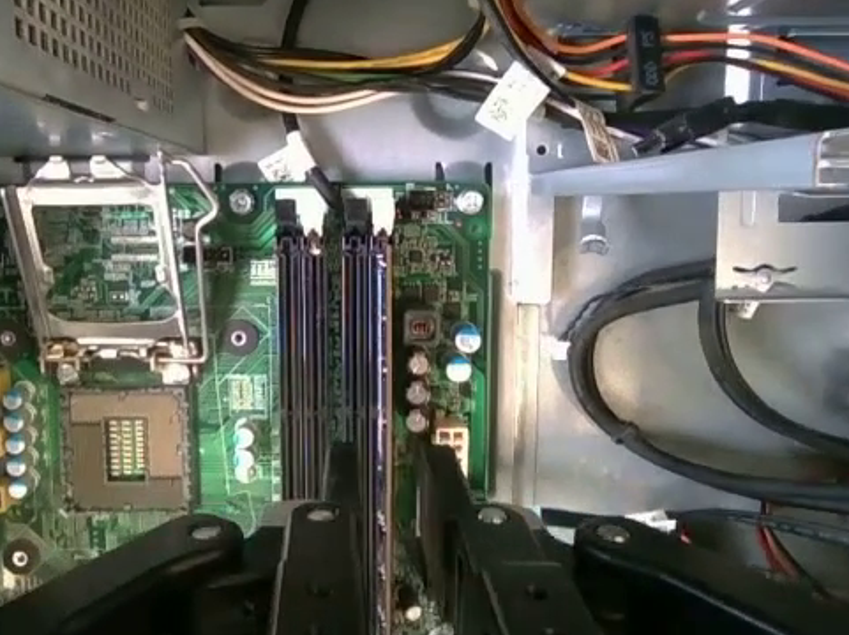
An arrow in the image starts at the ram at [382, 429] and ends at the processor socket at [122, 447]. Ignoring vertical movement, which way does it point, left or right?
=> left
If the image were wrongly displayed as its mirror image, which way would one look from the ram at [382, 429] to find the processor socket at [122, 447], left or right?
=> right
